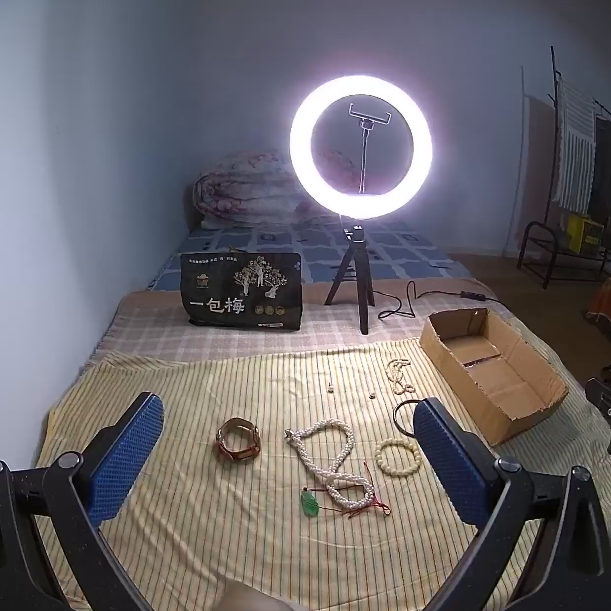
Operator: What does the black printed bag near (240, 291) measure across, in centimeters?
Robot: Something like 14.7 cm.
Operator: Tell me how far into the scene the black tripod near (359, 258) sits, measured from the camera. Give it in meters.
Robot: The depth is 0.565 m.
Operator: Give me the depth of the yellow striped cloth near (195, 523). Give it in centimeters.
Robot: Estimated at 26.7 cm.
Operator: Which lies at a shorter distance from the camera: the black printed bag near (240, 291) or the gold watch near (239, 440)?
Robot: The gold watch is nearer the lens.
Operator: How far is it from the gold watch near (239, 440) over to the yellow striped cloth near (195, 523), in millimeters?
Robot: The distance is about 130 mm.
